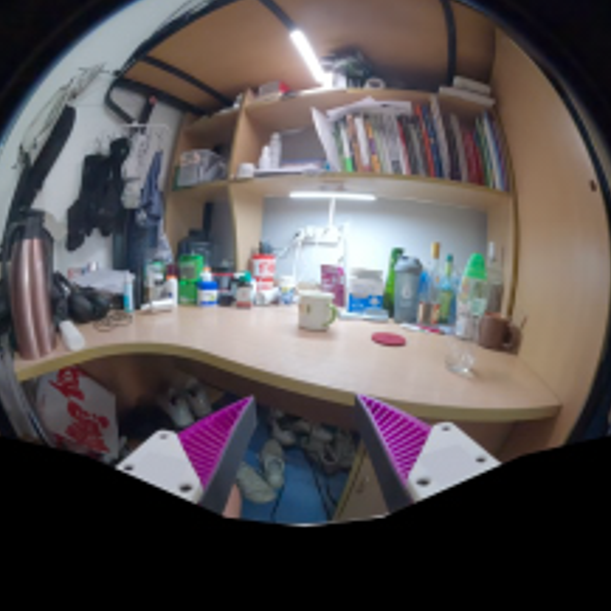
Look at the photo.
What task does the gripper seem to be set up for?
Probably handling items on the desk
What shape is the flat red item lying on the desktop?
It looks round, like a small disc.
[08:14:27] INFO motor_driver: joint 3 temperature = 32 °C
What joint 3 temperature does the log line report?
The log line reports a joint 3 temperature of 32 °C.
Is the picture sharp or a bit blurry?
A bit blurry, low detail
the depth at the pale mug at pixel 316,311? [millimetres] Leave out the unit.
625
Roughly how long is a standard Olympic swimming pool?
50 metres
